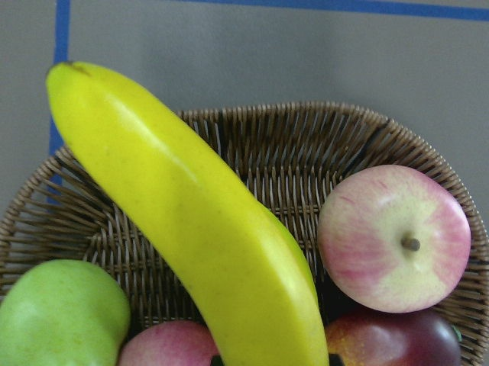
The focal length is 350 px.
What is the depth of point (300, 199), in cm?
23.7
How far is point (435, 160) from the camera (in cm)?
21.9
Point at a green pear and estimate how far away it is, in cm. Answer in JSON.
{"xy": [65, 313], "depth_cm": 16.3}
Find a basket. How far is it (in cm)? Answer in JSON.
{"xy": [291, 150], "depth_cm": 23.4}
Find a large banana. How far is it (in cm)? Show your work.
Position in the image: (240, 263)
Edges: (152, 243), (239, 180)
Size in the image = sqrt((239 - 152)^2 + (243 - 180)^2) = 107 px
True size: about 3.6 cm
Depth = focal length * true size / size in the image = 350 * 3.6 / 107 = 11.8 cm
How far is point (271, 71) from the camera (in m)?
0.268
